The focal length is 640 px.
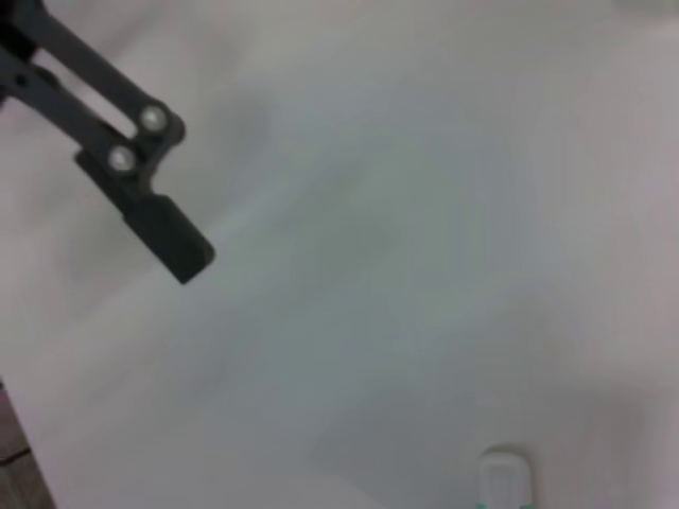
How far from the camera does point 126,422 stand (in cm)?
23.3

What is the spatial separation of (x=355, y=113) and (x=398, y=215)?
4.0 cm

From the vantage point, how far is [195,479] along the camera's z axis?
0.22 meters

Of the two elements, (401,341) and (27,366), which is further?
(27,366)

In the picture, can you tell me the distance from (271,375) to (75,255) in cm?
9.3

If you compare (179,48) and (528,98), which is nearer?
(528,98)

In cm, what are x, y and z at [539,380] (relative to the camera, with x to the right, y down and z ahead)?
(5.8, 3.8, 19.6)

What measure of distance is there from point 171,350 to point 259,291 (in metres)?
0.04

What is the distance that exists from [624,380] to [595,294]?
26 millimetres

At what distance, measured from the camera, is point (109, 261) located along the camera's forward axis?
0.799 ft

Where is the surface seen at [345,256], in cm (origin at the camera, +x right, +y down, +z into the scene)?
(0.0, 0.0, 21.8)

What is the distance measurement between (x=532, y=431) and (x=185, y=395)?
0.12 metres

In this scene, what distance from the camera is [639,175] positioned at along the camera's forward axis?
0.20m

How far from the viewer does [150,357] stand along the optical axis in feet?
0.77

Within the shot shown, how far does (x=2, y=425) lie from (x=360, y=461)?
3.631ft

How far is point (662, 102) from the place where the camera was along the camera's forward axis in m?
0.20

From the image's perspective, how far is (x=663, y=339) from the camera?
0.616 ft

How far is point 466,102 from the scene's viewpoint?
0.21 metres

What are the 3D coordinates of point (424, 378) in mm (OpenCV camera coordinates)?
(25, 39, 205)

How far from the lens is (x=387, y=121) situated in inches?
8.65
